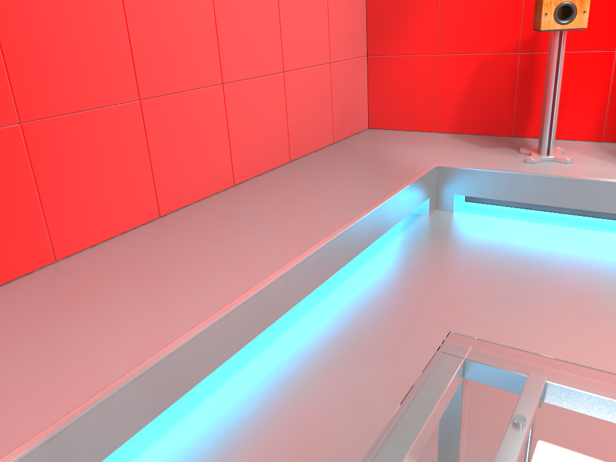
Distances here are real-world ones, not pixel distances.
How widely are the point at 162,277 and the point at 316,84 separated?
1841 mm

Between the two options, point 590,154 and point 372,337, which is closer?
point 372,337

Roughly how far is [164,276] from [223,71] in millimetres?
1168

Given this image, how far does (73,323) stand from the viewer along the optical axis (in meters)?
1.51

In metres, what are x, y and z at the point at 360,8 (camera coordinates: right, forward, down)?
(0.34, 3.49, -1.46)

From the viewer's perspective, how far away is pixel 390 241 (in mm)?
2551

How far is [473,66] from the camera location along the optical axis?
3310 mm

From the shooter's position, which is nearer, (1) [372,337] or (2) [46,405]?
(2) [46,405]

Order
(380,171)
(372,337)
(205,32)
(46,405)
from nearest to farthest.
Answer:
(46,405) → (372,337) → (205,32) → (380,171)

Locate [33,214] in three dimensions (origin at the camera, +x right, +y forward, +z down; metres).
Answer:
(-0.94, 1.83, -0.06)

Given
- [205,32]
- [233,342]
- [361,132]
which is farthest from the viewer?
[361,132]

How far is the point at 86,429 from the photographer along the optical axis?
1170mm

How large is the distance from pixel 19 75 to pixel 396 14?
2472mm

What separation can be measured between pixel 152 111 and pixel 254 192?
0.62 metres

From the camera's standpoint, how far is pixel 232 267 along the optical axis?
1.79 m

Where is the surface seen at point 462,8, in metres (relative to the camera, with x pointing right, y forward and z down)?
(0.93, 3.23, -1.35)

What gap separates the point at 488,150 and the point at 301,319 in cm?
172

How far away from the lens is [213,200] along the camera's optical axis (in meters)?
2.49

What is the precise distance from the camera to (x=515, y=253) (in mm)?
2343

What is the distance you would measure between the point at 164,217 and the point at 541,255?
1.64 m

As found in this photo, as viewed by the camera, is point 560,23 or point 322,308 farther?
point 560,23

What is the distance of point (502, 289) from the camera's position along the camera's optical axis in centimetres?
206

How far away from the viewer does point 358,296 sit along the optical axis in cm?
207
